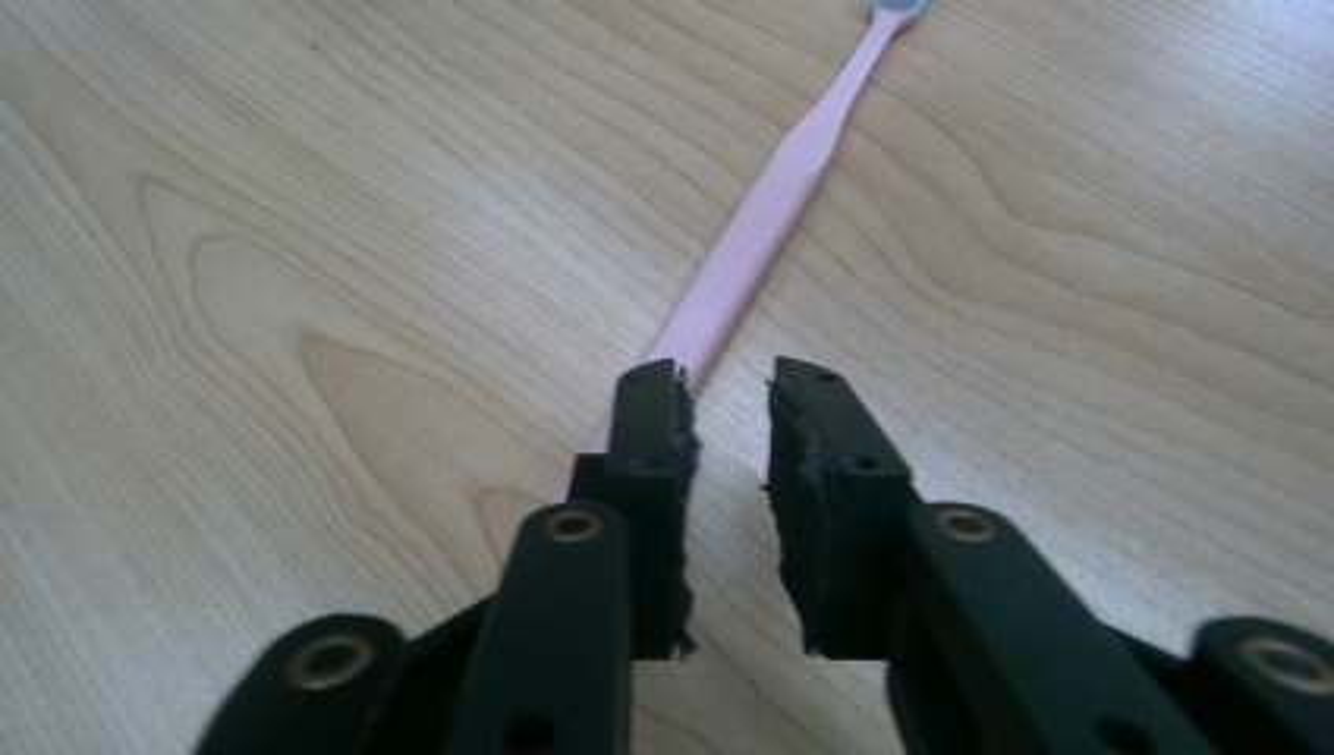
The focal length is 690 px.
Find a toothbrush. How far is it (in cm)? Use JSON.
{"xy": [762, 224], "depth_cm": 15.3}
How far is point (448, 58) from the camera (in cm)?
18.2
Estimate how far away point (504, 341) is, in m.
0.149
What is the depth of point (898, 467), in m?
0.075
